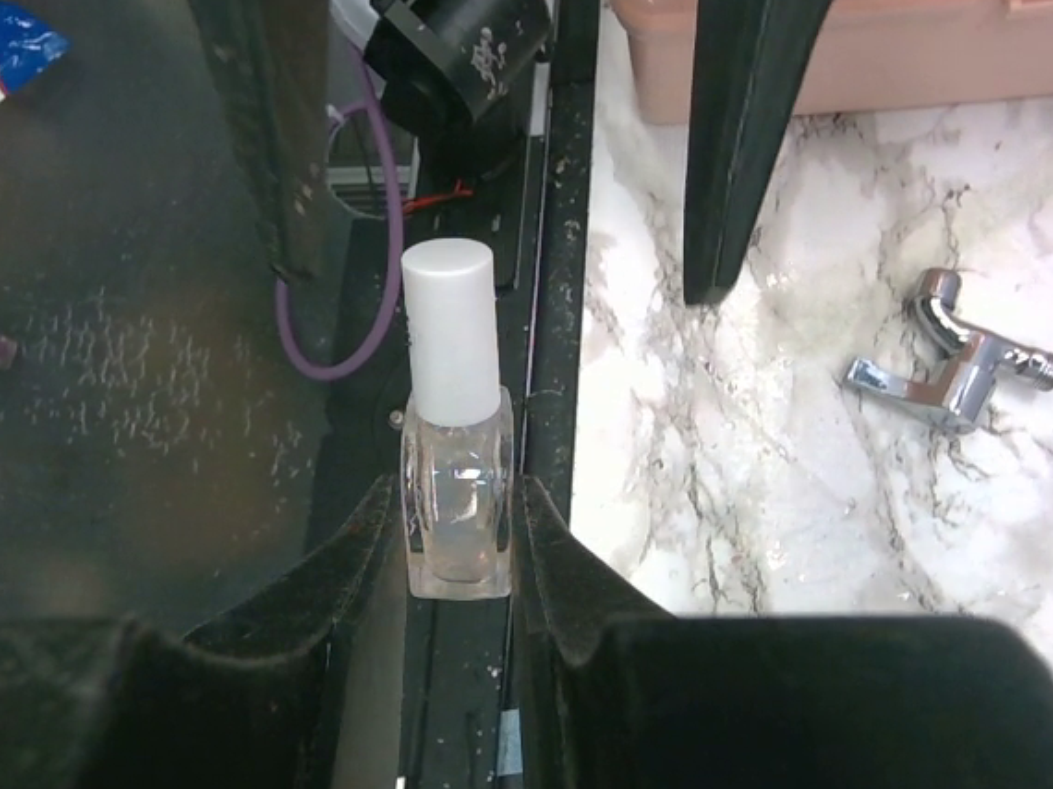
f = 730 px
Query: How wide should I open the fingers to get around the cap seen at (447,274)?
Result: 1.4 centimeters.
Query: Work out how long the cap seen at (447,274) is.
A. 3.3 centimeters
B. 4.6 centimeters
C. 6.5 centimeters
Result: A. 3.3 centimeters
